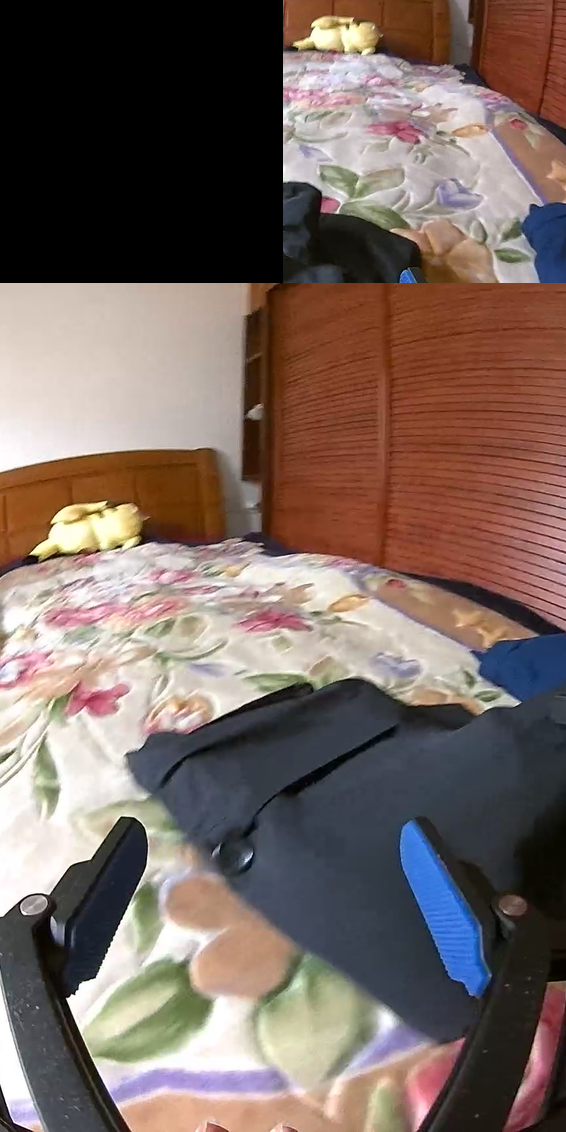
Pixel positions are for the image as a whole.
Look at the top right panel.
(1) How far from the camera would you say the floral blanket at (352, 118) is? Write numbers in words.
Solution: twenty-seven inches
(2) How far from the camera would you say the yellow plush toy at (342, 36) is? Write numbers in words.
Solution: fifty-eight inches
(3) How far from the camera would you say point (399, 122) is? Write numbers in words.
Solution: twenty-seven inches
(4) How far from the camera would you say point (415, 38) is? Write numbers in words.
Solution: seventy inches
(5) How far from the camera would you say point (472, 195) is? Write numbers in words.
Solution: eighteen inches
